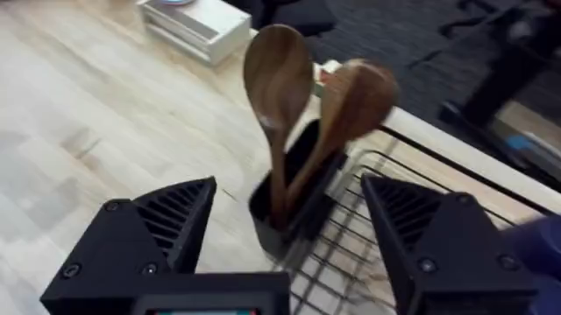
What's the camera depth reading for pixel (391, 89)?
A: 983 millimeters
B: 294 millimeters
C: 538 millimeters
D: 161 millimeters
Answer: B
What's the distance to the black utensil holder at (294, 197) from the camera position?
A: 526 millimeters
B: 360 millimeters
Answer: B
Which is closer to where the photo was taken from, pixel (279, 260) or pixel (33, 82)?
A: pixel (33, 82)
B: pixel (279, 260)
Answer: B
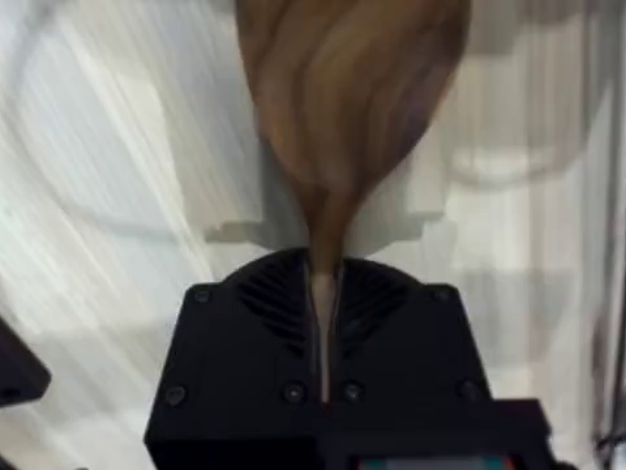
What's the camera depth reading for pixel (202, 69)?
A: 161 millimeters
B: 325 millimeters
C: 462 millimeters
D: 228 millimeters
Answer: A
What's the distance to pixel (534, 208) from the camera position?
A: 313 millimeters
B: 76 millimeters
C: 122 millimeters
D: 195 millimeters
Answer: D
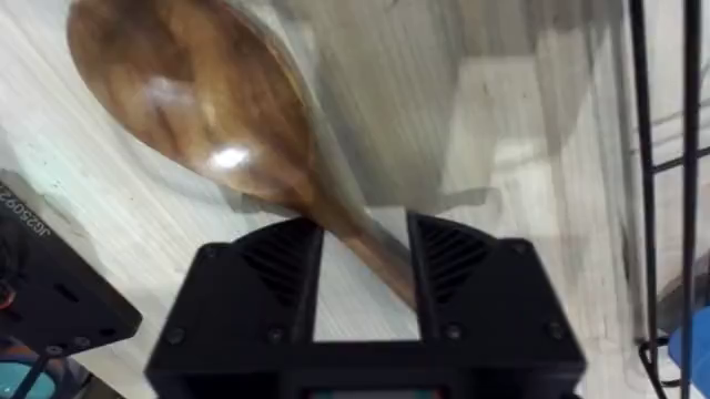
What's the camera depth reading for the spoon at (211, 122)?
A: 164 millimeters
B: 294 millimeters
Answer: A
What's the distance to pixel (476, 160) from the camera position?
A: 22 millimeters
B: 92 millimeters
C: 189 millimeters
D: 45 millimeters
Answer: C
